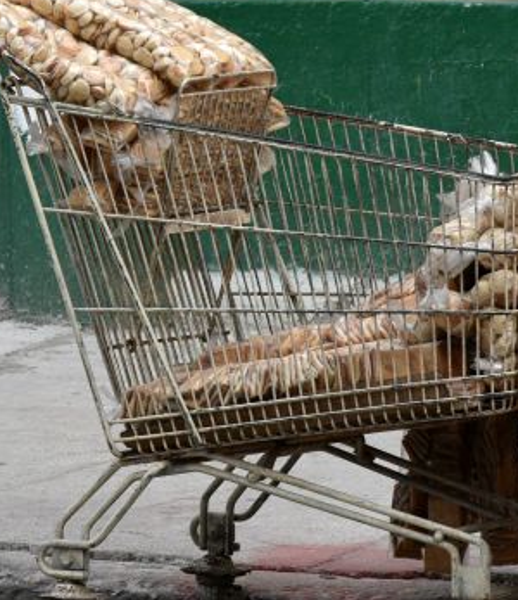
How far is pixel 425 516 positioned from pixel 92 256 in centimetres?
106

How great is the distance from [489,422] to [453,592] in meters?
0.69

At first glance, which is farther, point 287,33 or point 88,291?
point 287,33

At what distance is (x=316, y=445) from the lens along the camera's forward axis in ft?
35.2

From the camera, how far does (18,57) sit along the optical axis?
10.5 meters

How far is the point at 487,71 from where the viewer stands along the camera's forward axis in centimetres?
1806

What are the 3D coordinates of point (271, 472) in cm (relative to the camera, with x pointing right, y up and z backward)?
(3, -37, -1070)

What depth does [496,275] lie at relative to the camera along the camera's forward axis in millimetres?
10421

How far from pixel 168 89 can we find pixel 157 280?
47cm

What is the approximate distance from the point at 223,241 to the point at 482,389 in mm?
2036

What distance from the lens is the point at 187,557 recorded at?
12605 millimetres

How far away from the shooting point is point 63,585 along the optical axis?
10993mm

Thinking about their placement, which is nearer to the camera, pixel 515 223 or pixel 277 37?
pixel 515 223

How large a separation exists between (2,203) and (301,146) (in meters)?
9.50

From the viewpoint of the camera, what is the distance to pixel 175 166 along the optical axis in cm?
1057

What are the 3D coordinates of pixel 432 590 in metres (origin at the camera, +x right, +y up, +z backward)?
(0.42, -0.69, -12.06)

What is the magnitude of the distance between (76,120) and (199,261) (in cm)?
49

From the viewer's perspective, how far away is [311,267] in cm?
1085

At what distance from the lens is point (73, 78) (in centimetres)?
1039

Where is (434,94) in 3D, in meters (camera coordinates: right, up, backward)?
(0.64, 0.75, -18.27)

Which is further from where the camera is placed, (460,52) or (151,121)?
(460,52)
